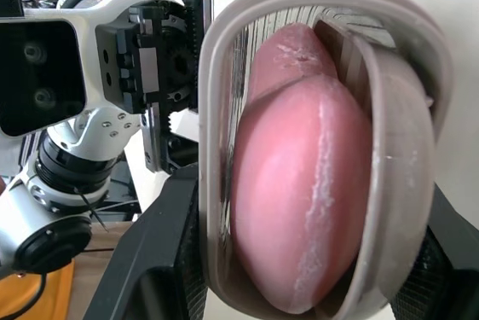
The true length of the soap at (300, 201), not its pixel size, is 0.06 m.
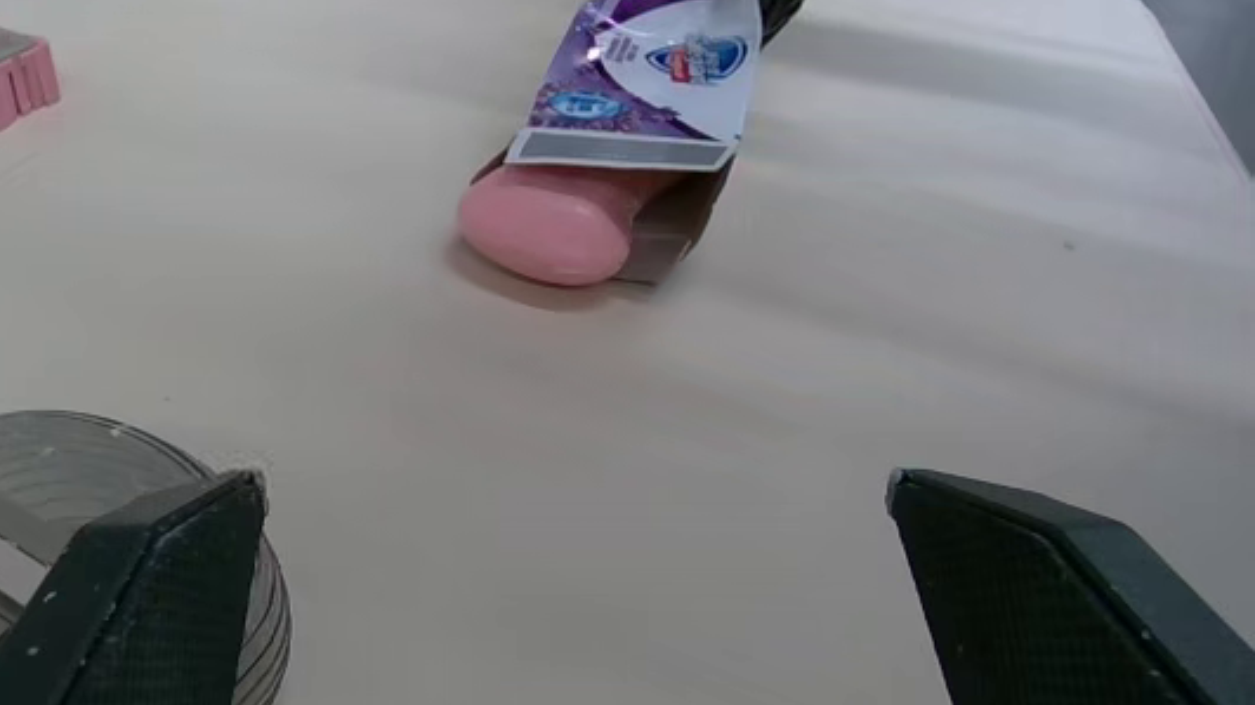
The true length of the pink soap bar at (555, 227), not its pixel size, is 0.05 m.
